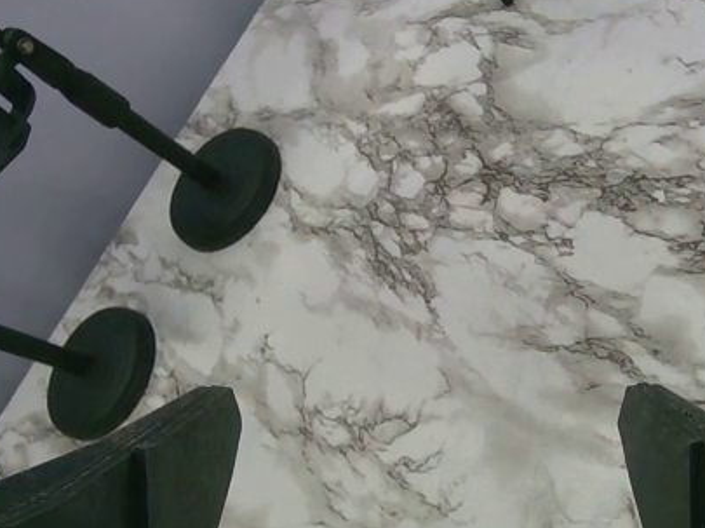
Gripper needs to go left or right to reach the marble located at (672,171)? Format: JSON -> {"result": "right"}
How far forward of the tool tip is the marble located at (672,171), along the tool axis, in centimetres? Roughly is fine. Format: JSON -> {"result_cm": 22}
